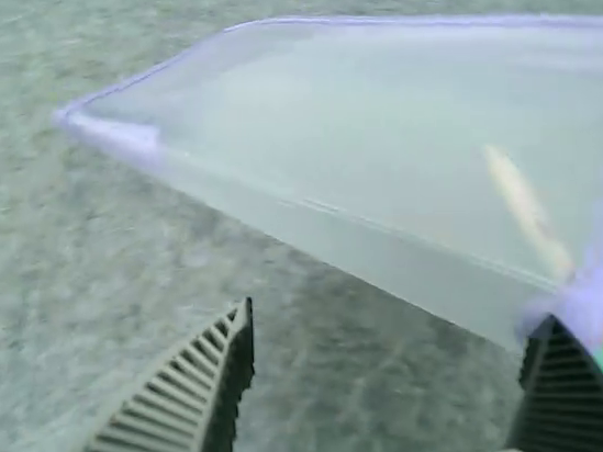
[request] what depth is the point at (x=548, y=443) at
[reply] 0.077 metres.
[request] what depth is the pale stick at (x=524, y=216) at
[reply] 0.206 metres.
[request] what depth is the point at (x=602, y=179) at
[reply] 0.221 metres.
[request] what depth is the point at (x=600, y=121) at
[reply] 0.232 metres.
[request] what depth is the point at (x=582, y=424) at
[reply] 0.081 metres.
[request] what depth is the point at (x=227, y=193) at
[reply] 0.228 metres.
